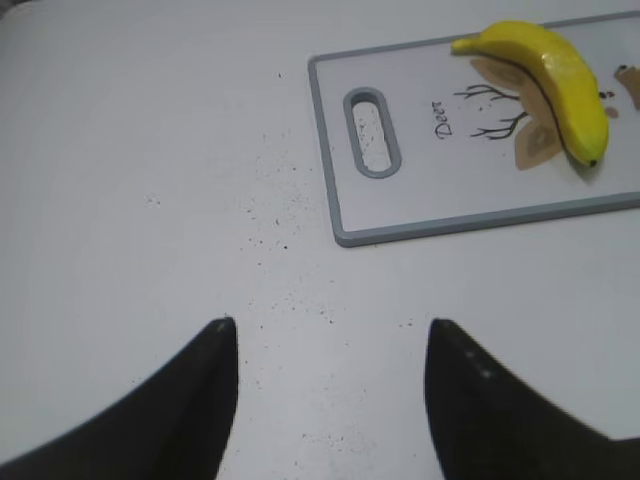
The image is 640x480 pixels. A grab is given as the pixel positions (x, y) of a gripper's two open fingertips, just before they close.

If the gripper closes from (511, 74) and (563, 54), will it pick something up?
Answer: Yes

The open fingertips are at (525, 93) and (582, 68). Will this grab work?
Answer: Yes

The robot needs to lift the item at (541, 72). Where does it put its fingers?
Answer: [[513, 96], [612, 87]]

